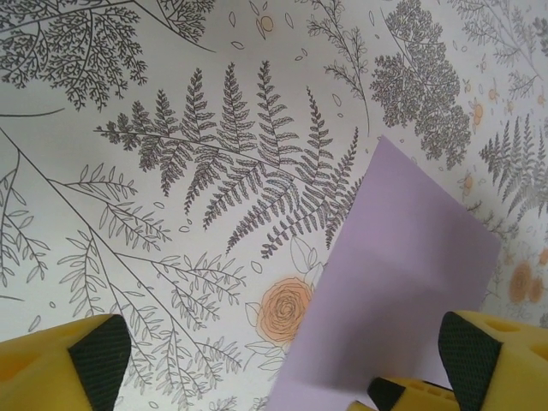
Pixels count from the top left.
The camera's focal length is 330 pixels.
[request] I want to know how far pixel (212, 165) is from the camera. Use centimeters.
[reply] 16.6 centimeters
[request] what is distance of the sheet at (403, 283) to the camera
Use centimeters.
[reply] 25.1 centimeters
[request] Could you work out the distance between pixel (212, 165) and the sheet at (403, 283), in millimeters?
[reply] 172 millimeters
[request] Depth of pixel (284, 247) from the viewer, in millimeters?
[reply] 193 millimeters
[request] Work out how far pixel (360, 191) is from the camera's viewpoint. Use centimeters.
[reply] 21.9 centimeters
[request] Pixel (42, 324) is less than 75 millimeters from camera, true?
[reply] no
